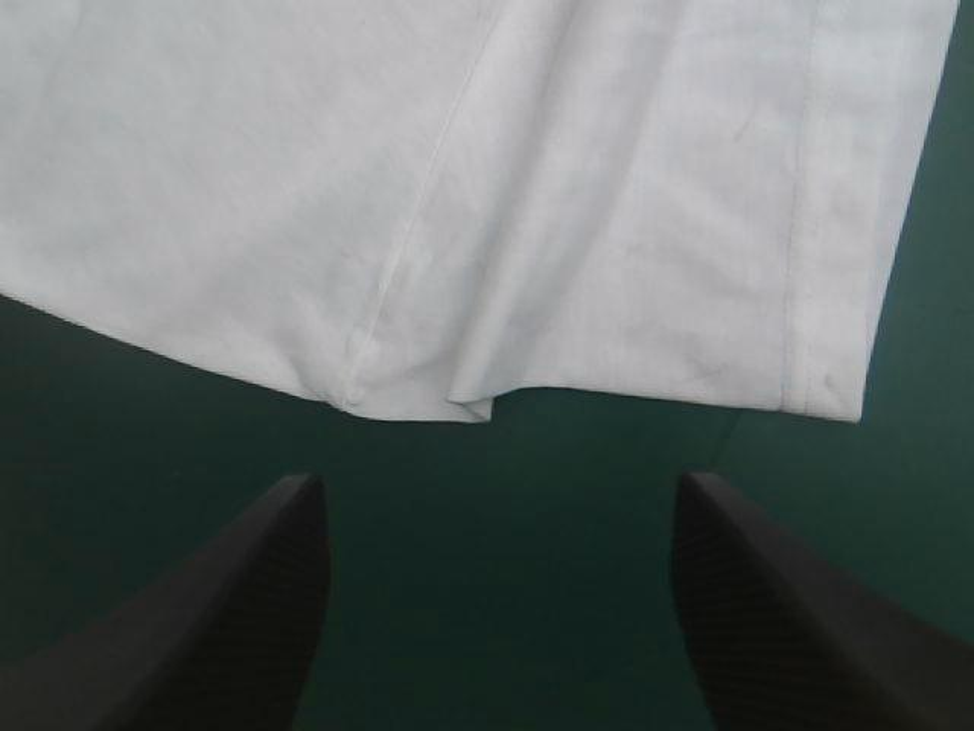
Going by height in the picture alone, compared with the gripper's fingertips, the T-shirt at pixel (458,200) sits higher.
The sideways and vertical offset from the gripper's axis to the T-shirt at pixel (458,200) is 10 millimeters left and 30 millimeters up.
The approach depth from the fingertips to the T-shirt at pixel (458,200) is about 122 millimeters.
